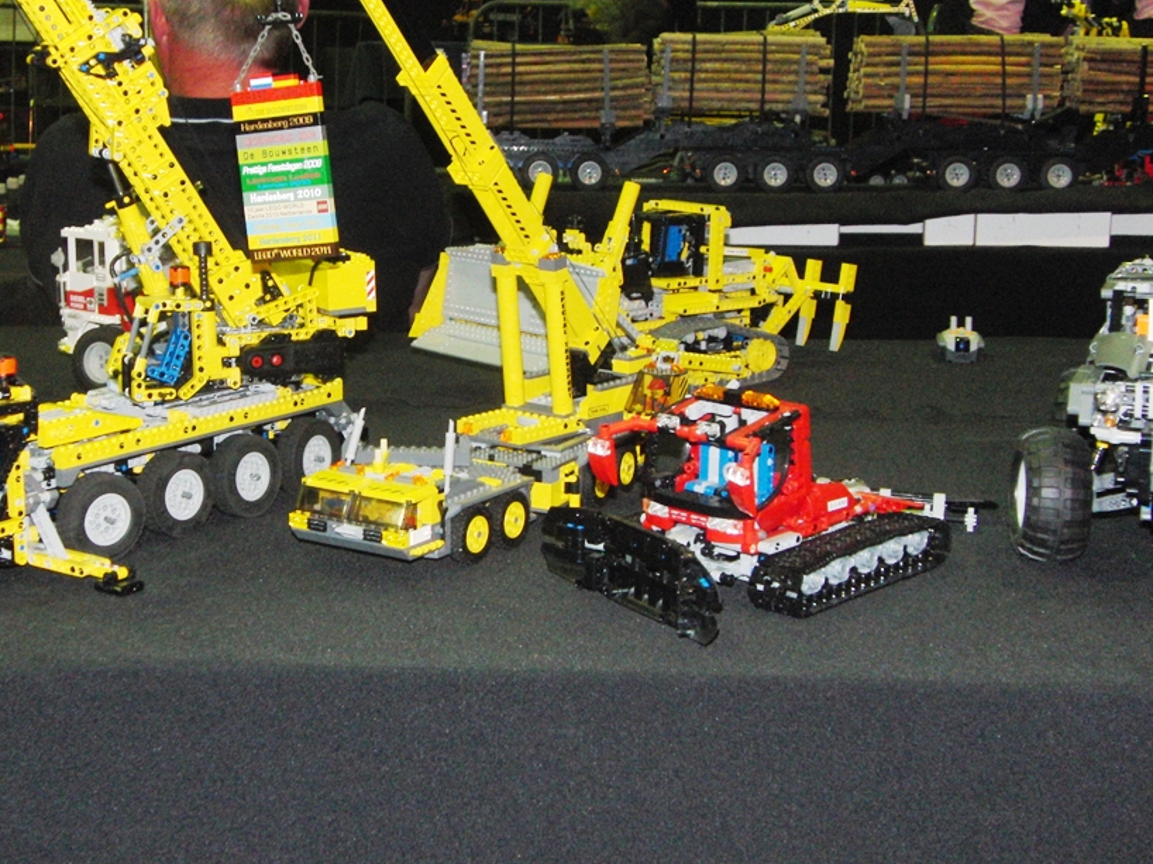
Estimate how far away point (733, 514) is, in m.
1.388
